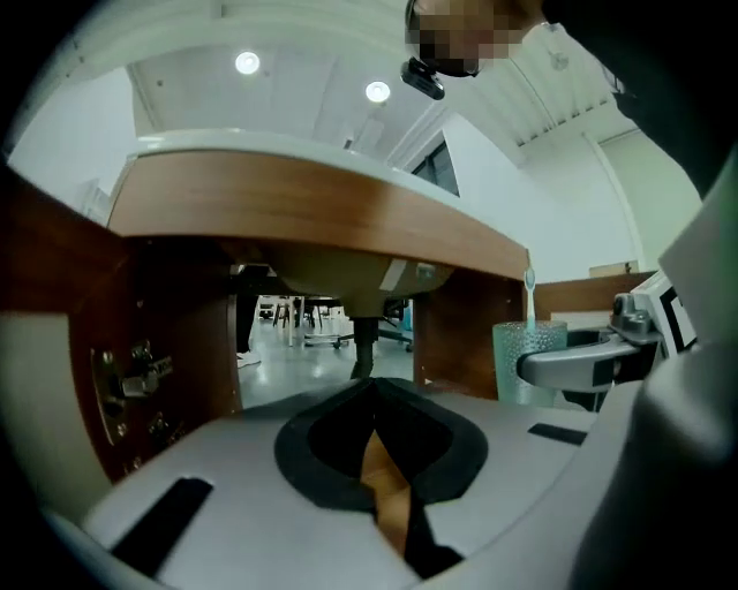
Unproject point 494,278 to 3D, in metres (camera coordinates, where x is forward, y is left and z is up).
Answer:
(0.352, -0.285, 0.035)

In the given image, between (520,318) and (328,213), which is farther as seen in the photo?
(520,318)

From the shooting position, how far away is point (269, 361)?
1.01 meters

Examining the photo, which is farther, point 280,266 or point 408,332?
point 408,332

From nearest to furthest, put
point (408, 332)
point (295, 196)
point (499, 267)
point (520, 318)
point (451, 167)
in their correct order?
point (295, 196)
point (499, 267)
point (520, 318)
point (408, 332)
point (451, 167)

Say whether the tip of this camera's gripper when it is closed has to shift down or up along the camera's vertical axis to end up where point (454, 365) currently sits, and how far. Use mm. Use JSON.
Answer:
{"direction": "down", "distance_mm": 150}

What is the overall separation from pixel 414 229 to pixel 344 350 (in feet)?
4.58

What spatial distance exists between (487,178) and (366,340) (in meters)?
3.37

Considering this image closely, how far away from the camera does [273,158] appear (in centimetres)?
10.1

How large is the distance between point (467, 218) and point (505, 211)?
113.66 inches

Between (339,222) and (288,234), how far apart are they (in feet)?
0.12

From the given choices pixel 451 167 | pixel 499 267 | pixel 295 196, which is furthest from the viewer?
pixel 451 167

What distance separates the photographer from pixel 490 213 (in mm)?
2285

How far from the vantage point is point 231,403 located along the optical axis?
29.5cm

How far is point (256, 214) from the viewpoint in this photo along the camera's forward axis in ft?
0.31

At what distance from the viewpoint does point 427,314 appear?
1.822ft

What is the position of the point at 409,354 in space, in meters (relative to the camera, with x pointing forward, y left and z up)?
(1.303, -0.310, -0.479)

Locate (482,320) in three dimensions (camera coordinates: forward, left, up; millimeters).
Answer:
(375, -270, -67)

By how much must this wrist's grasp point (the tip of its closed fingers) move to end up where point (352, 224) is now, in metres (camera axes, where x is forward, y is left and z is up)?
(0.014, 0.021, 0.105)

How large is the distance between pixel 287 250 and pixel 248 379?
2.720 ft

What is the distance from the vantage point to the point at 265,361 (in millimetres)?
1006

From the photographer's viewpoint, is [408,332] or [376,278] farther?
[408,332]

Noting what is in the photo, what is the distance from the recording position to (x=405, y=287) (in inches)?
11.29

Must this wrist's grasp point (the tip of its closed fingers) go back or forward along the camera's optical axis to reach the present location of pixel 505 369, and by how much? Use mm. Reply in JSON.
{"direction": "forward", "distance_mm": 24}

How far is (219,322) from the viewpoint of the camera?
0.974ft

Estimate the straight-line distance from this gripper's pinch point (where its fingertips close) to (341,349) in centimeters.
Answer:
141.0

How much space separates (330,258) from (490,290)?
36.4 cm
